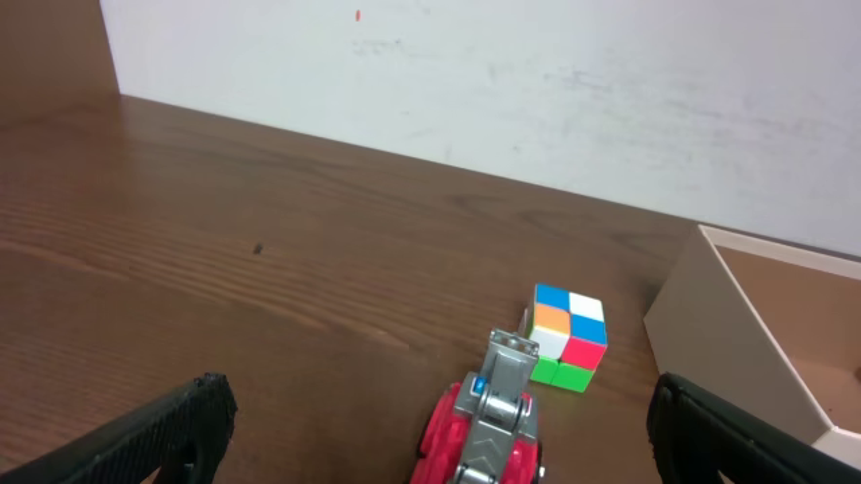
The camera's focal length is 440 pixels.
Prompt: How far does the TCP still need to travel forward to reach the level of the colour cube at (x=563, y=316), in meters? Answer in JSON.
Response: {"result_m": 0.175}

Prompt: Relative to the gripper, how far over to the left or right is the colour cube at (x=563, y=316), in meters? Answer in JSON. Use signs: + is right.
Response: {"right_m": 0.089}

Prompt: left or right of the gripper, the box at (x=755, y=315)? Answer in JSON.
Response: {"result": "right"}

